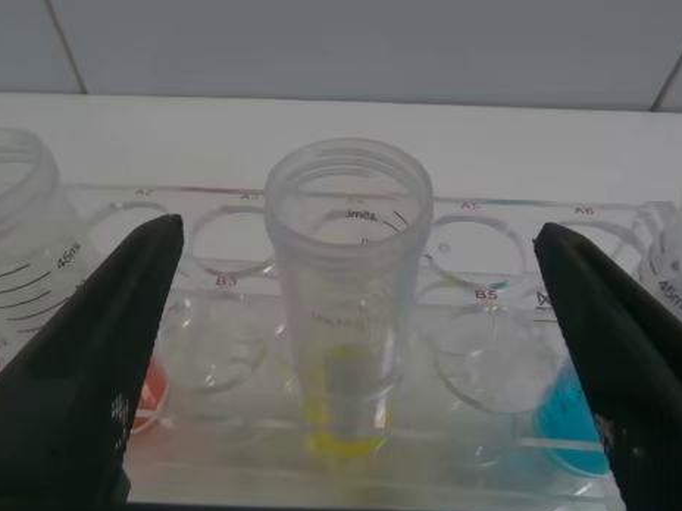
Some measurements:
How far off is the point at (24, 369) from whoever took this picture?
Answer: 72 millimetres
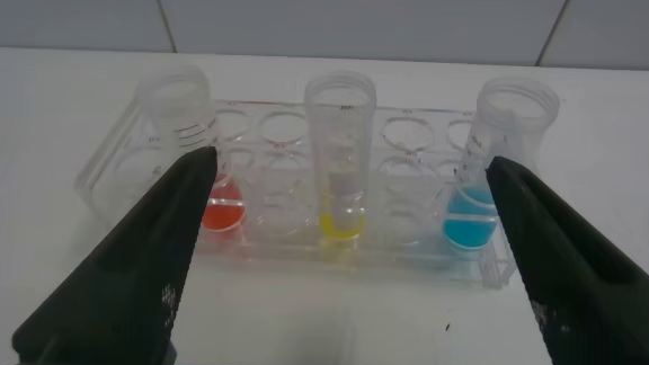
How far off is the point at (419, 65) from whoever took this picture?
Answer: 393 millimetres
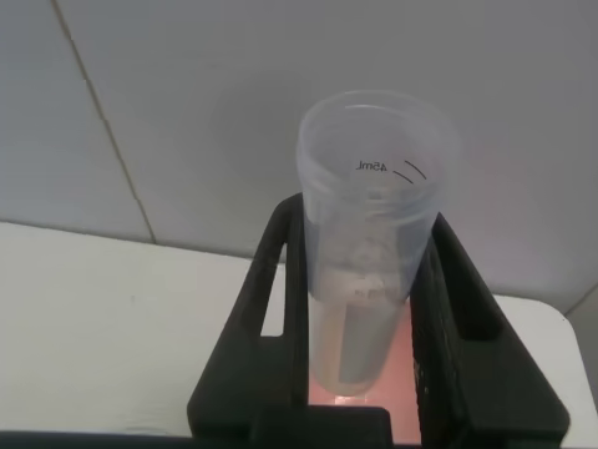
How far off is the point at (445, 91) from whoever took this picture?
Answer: 225 millimetres
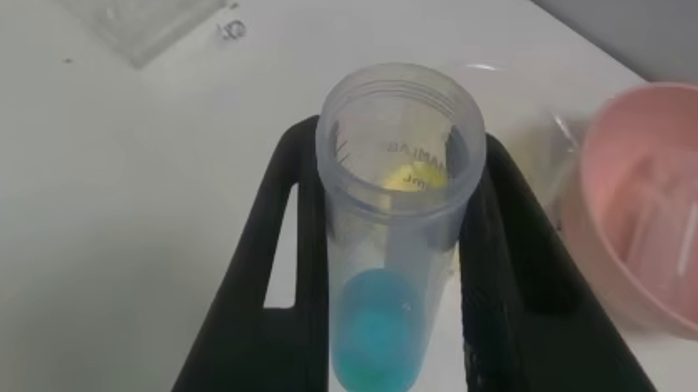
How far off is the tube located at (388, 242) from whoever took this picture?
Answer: 105 millimetres
